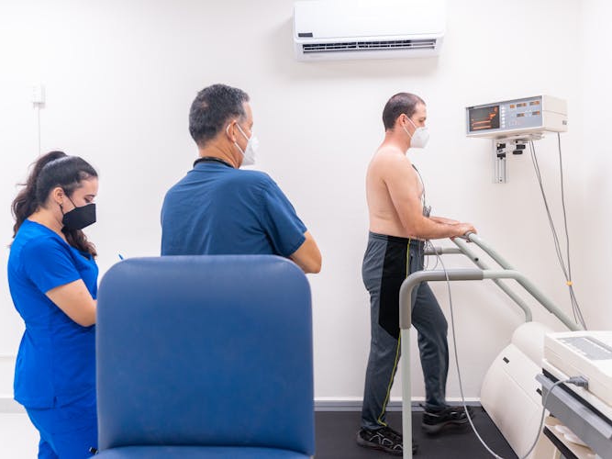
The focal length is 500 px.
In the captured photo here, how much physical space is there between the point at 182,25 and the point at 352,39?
1.01 metres

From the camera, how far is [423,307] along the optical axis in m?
2.47

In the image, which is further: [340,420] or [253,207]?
[340,420]

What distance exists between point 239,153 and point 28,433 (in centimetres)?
220

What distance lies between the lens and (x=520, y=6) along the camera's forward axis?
283 cm

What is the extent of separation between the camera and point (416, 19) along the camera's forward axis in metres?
2.69

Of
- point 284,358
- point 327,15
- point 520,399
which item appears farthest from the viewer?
point 327,15

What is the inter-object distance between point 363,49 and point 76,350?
211cm

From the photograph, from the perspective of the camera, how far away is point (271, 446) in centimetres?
102

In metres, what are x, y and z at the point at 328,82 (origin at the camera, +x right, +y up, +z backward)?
(0.13, 0.85, -2.90)

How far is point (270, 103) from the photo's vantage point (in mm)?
2918

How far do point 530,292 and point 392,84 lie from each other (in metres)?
1.49

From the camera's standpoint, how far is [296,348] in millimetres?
1007

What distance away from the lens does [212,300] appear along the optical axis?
101 centimetres

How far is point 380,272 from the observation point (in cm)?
234

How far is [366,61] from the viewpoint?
2.88 meters

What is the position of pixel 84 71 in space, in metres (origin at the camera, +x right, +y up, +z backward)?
(-1.31, 0.94, -2.95)

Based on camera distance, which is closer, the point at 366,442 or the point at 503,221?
the point at 366,442

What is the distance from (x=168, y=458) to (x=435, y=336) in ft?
5.83

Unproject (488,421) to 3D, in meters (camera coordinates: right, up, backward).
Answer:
(0.95, -1.01, -2.65)

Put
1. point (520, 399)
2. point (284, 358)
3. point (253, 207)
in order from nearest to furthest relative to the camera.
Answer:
point (284, 358)
point (253, 207)
point (520, 399)

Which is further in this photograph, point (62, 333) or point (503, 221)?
point (503, 221)

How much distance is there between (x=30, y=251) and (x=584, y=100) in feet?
9.11
